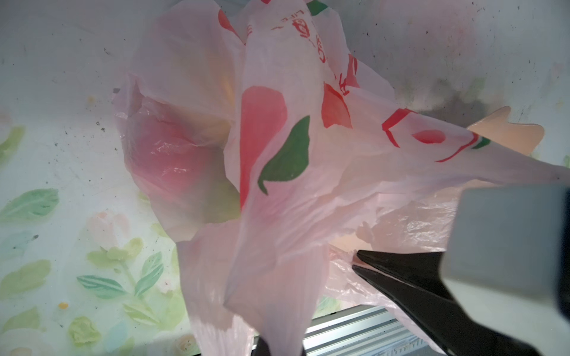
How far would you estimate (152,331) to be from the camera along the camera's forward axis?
0.26 m

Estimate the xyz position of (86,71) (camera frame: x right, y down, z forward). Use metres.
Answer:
(-0.184, -0.111, 0.193)

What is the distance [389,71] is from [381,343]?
1.481 feet

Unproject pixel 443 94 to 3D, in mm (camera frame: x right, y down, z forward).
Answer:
(267, -151, 320)

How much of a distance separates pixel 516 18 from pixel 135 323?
0.72m

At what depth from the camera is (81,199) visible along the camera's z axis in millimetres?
211

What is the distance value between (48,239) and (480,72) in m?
0.64

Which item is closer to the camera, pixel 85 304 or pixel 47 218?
pixel 47 218

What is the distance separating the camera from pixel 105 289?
23.4 centimetres

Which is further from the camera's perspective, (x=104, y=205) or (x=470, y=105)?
(x=470, y=105)

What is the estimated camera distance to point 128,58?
0.20 m

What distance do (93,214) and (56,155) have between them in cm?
6.3

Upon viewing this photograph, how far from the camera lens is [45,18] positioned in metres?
0.18

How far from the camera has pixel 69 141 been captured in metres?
0.20

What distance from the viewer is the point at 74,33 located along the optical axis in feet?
0.61

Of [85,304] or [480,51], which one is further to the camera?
[480,51]

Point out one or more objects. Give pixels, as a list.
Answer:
- plastic bag (278,216)

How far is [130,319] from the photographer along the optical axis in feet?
0.81
